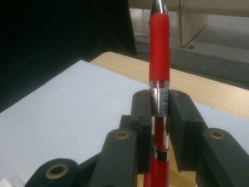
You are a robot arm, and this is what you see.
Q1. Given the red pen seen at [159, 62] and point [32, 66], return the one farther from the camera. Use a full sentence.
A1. For the red pen seen at [159, 62] versus point [32, 66], the deeper object is point [32, 66].

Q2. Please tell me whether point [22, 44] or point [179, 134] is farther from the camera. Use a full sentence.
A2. Between point [22, 44] and point [179, 134], the greater distance from the camera belongs to point [22, 44].

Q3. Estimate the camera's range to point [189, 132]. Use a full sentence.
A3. The z-distance from the camera to point [189, 132] is 6.8 centimetres.

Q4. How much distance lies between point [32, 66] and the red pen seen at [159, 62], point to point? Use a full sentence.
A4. The straight-line distance between point [32, 66] and the red pen seen at [159, 62] is 85.8 centimetres.

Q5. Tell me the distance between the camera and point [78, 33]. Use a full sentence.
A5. Judging by eye, point [78, 33] is 99.5 centimetres from the camera.

